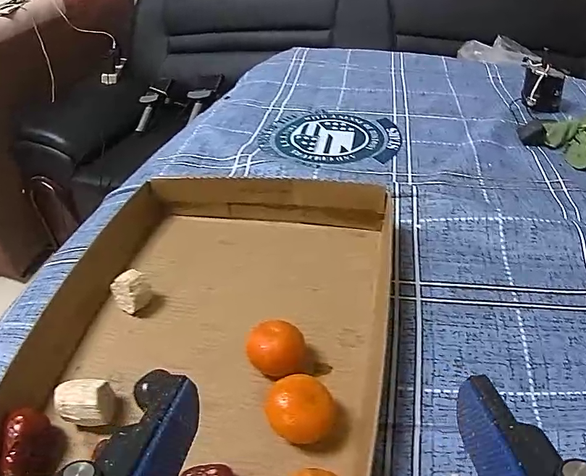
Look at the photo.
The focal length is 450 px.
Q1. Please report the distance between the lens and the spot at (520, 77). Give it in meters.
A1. Approx. 0.615 meters.

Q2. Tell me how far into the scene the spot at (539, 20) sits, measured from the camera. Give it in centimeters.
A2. Approx. 110.5 centimeters.

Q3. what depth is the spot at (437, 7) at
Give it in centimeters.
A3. Approx. 118.7 centimeters.

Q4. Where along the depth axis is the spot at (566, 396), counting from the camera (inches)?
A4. Approx. 8.5 inches.

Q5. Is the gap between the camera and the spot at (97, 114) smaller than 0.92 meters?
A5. Nope.

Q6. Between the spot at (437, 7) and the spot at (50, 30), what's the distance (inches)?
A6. Approx. 51.3 inches.

